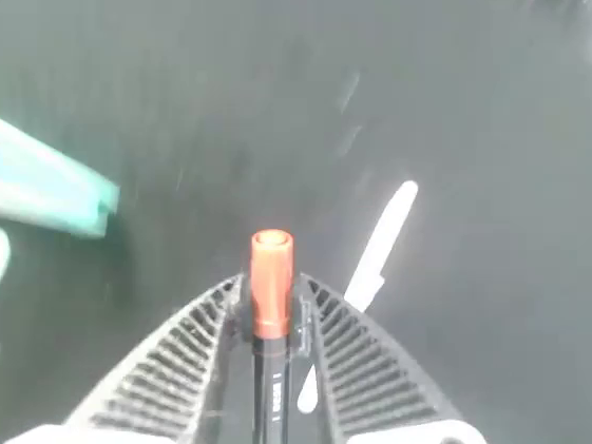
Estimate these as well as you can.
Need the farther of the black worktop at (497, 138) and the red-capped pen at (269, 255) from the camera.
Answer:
the black worktop
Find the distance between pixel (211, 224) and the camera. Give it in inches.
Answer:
11.5 in
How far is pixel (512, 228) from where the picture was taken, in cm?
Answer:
33.4 cm
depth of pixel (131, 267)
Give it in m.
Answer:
0.273 m
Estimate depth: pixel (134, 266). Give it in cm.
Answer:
27.4 cm
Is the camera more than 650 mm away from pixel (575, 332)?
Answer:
no
